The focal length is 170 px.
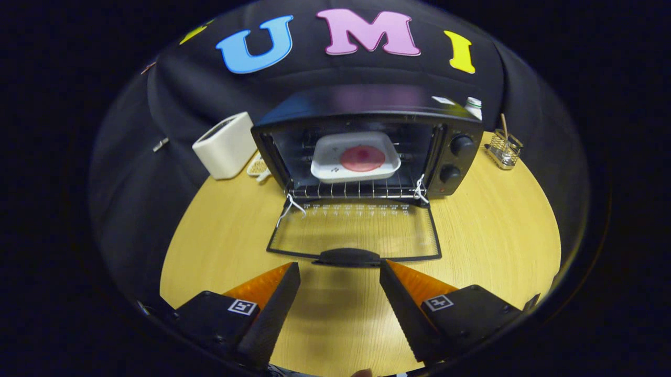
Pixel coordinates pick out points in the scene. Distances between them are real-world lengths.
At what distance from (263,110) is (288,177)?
516mm

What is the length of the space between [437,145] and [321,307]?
0.324m

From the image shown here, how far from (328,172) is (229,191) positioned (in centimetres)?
34.6

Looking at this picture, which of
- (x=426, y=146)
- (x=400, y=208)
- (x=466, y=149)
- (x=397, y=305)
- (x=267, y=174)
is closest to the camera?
(x=397, y=305)

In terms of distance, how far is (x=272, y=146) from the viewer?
0.246 metres

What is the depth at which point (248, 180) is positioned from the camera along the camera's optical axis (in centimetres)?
44.2

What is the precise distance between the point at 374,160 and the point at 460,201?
21.1 cm

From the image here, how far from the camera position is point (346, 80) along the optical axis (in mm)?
502

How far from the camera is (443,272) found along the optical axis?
0.213 metres

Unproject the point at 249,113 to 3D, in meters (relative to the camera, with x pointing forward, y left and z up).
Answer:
(0.586, 0.391, 0.404)

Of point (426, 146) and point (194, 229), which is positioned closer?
point (426, 146)

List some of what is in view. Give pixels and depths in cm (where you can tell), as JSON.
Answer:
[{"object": "small dish", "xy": [258, 166], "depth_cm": 45.6}, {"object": "wire rack", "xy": [356, 189]}, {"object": "white toaster", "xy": [226, 145], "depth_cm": 40.2}, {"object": "black toaster oven", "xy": [370, 100], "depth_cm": 21.3}, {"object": "bottle", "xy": [474, 107]}]

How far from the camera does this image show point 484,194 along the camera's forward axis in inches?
11.41

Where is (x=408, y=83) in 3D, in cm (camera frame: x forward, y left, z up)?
(48.9, -26.7, 50.0)

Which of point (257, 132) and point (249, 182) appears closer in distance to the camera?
point (257, 132)

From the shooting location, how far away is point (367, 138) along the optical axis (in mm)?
312

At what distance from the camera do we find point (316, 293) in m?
0.226

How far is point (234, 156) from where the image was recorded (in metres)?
0.441
